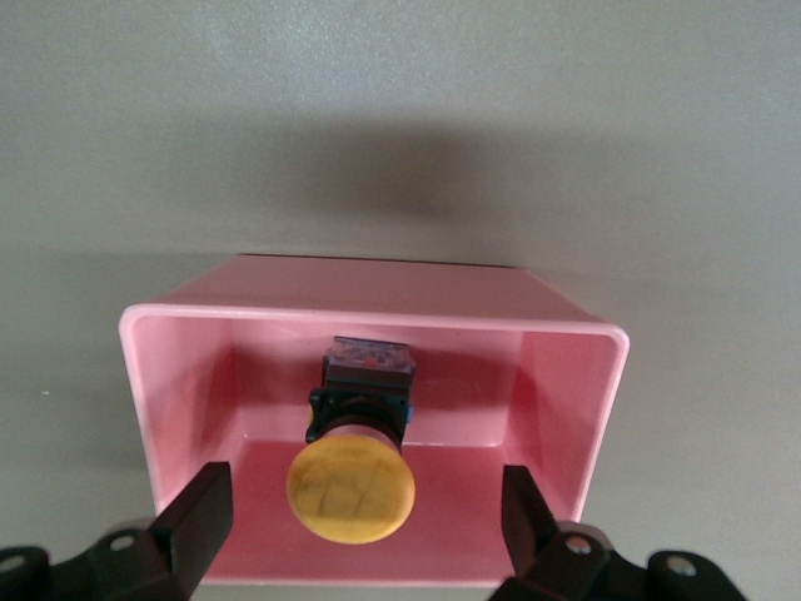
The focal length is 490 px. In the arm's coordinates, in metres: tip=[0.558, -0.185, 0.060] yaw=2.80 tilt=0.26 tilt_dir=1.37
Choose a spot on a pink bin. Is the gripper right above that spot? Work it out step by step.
Pink bin: at (175, 363)
Spot straight below the gripper: (371, 478)
Error right in the picture ≈ -0.062 m
Error up in the picture ≈ 0.041 m
Picture right, in the arm's axes = (cos(yaw), sin(yaw)) = (cos(2.80), sin(2.80)) = (-0.942, 0.335)
Picture up, in the arm's axes = (-sin(yaw), cos(yaw)) = (-0.335, -0.942)
Move = error right × picture right + error up × picture up = -0.062 × (-0.942, 0.335) + 0.041 × (-0.335, -0.942) = (0.045, -0.059) m
Target = tip + move = (0.558, -0.185) + (0.045, -0.059) = (0.603, -0.244) m
Length of the move = √(0.045² + (-0.059)²) = 0.074 m
Lined up (within 0.02 m)? 0.074 ≥ 0.02, so no
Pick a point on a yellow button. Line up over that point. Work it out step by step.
Yellow button: at (351, 491)
Spot straight below the gripper: (371, 478)
Error right in the picture ≈ -0.005 m
Error up in the picture ≈ 0.012 m, ignoring height (the point only appears below the landing spot because of the viewpoint)
Picture right, in the arm's axes = (cos(yaw), sin(yaw)) = (cos(2.80), sin(2.80)) = (-0.942, 0.335)
Picture up, in the arm's axes = (-sin(yaw), cos(yaw)) = (-0.335, -0.942)
Move = error right × picture right + error up × picture up = -0.005 × (-0.942, 0.335) + 0.012 × (-0.335, -0.942) = (0.001, -0.013) m
Target = tip + move = (0.558, -0.185) + (0.001, -0.013) = (0.559, -0.198) m
Length of the move = √(0.001² + (-0.013)²) = 0.013 m
Lined up already (within 0.02 m)? 0.013 < 0.02, so yes
